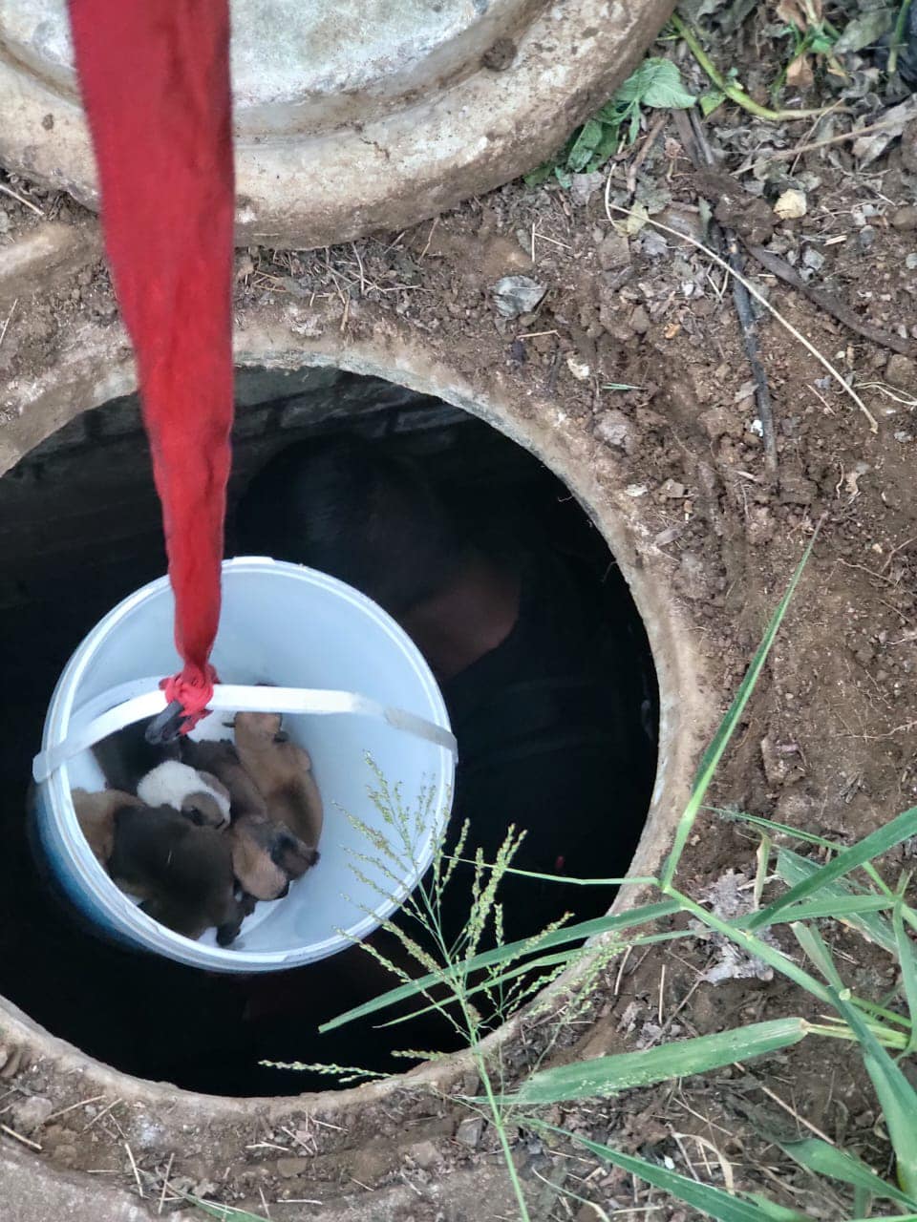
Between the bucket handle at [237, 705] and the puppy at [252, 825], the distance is 25 centimetres.
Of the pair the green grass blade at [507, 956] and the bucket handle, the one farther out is the bucket handle.
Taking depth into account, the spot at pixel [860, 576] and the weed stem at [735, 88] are 37 centimetres apart.
